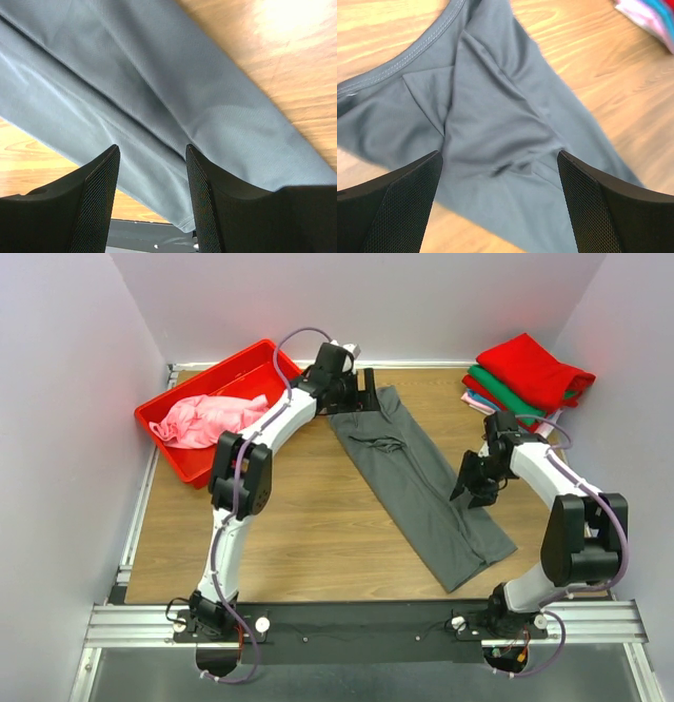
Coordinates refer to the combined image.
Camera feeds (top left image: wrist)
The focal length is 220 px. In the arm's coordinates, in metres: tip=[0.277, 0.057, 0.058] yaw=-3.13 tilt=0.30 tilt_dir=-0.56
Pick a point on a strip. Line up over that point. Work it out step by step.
Strip: at (147, 85)
Spot straight below the gripper: (166, 108)
Gap right in the image ≈ -0.015 m
Gap up in the image ≈ 0.019 m
Image right, in the arm's axes = (cos(yaw), sin(yaw)) = (cos(-3.13), sin(-3.13)) = (-1.000, -0.012)
Image up, in the arm's axes = (-sin(yaw), cos(yaw)) = (0.012, -1.000)
Move = gap right × image right + gap up × image up = -0.015 × (-1.000, -0.012) + 0.019 × (0.012, -1.000) = (0.015, -0.019) m
New position = tip + move = (0.277, 0.057) + (0.015, -0.019) = (0.292, 0.038) m
Distance to move = √(0.015² + (-0.019)²) = 0.024 m
Already lined up (within 0.02 m)? 0.024 ≥ 0.02, so no
